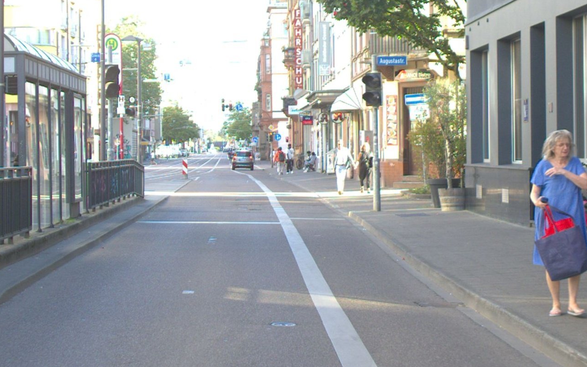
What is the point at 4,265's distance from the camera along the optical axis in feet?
55.1

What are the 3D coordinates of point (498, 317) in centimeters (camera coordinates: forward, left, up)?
(1482, -192, -125)

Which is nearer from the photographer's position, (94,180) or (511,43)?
(94,180)

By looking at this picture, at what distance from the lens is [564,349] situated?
1225cm

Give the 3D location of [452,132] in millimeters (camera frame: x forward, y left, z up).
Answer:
(38098, -3845, 1223)

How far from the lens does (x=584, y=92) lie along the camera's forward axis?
24.4 meters

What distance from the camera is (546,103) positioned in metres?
26.5

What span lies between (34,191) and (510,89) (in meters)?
12.5

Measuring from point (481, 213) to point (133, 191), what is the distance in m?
8.48

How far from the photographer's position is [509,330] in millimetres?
13910

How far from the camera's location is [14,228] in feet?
60.2

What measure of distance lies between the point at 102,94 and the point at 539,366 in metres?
18.5

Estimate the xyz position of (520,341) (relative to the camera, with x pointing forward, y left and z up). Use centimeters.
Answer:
(1302, -186, -130)

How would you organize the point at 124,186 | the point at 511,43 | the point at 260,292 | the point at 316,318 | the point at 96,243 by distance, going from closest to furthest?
the point at 316,318
the point at 260,292
the point at 96,243
the point at 511,43
the point at 124,186

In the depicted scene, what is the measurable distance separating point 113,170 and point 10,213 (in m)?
12.3

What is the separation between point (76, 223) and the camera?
985 inches

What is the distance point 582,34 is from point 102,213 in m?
9.32

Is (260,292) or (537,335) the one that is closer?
(537,335)

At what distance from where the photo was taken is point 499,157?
32.2m

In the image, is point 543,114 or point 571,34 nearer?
point 571,34

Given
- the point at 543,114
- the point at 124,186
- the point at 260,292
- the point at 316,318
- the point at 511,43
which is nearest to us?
the point at 316,318

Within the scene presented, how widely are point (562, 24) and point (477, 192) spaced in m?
9.13

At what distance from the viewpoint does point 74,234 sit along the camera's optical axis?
23.0 meters
